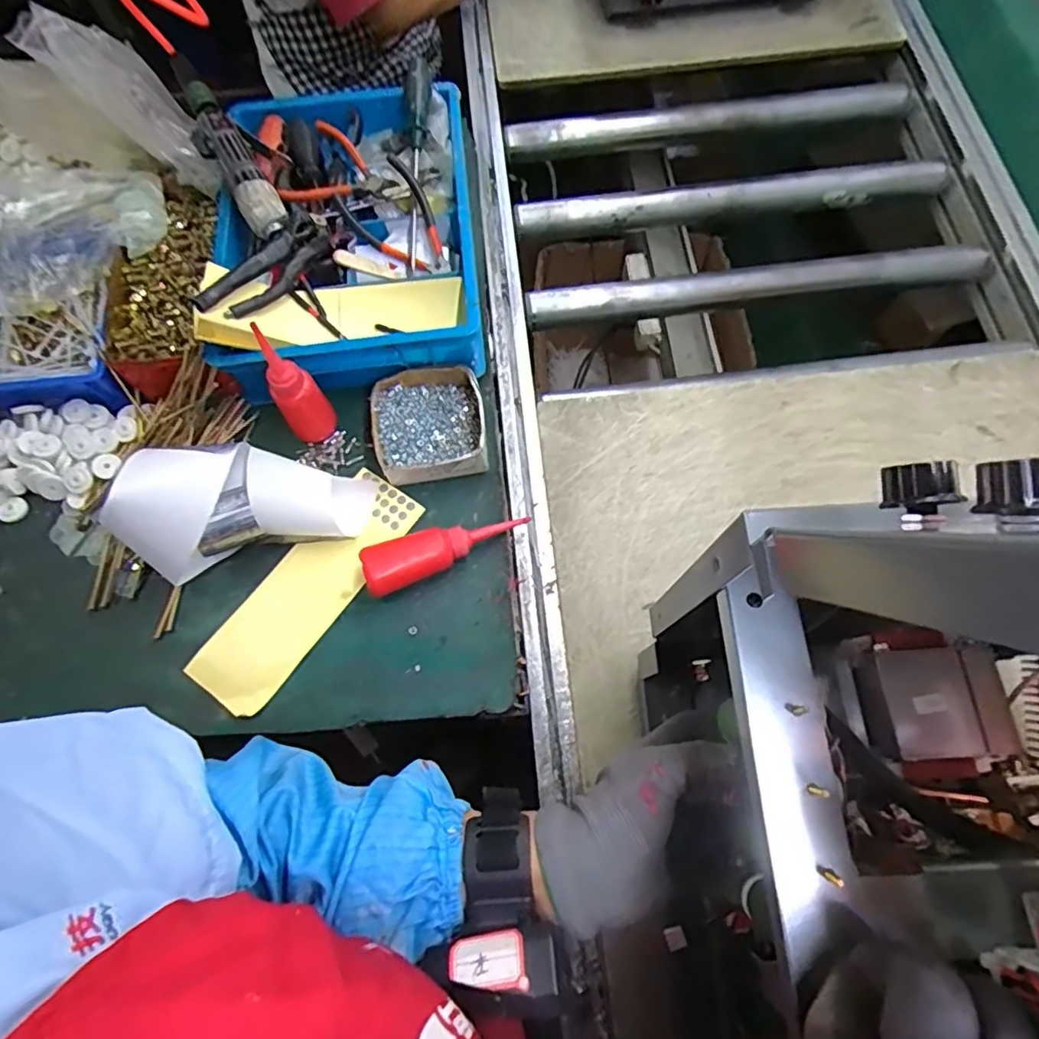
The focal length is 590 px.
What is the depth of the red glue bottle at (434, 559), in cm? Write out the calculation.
Opposite edges: (362, 575), (530, 519)
Real span across the line of sight ≈ 17.4 cm
Apparent span = sqrt((530 - 362)^2 + (575 - 519)^2) = 177 px
Distance from the camera = focal length * real span / apparent span = 590 * 17.4 / 177 = 58.0 cm
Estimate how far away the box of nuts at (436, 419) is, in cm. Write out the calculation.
Opposite edges: (429, 367), (429, 482)
Real span across the line of sight ≈ 12.2 cm
Apparent span = 482 - 367 = 115 px
Distance from the camera = focal length * real span / apparent span = 590 * 12.2 / 115 = 62.6 cm
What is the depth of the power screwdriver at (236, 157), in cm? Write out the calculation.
Opposite edges: (171, 58), (283, 228)
Real span across the line of sight ≈ 22.0 cm
Apparent span = sqrt((283 - 171)^2 + (228 - 58)^2) = 204 px
Distance from the camera = focal length * real span / apparent span = 590 * 22.0 / 204 = 63.6 cm
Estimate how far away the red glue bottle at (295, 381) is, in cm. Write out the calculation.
Opposite edges: (250, 323), (327, 440)
Real span across the line of sight ≈ 13.9 cm
Apparent span = sqrt((327 - 250)^2 + (440 - 323)^2) = 140 px
Distance from the camera = focal length * real span / apparent span = 590 * 13.9 / 140 = 58.6 cm
